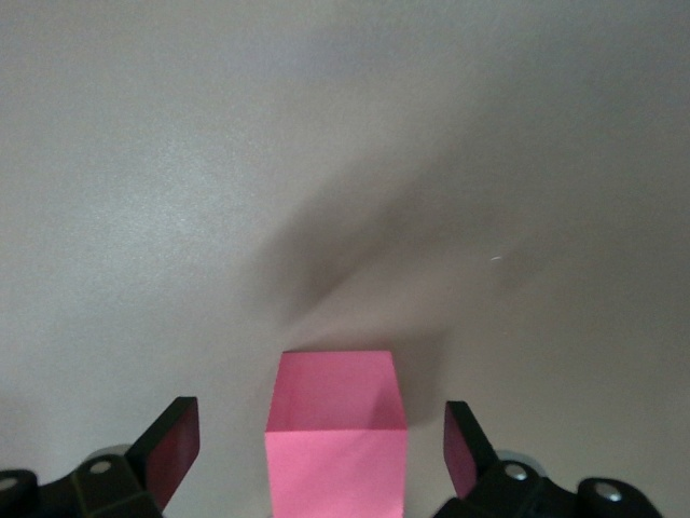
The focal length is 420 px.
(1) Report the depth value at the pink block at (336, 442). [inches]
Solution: The camera is 6.9in from the pink block at (336, 442).
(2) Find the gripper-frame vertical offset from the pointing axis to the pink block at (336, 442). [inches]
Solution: Roughly 0.5in down.
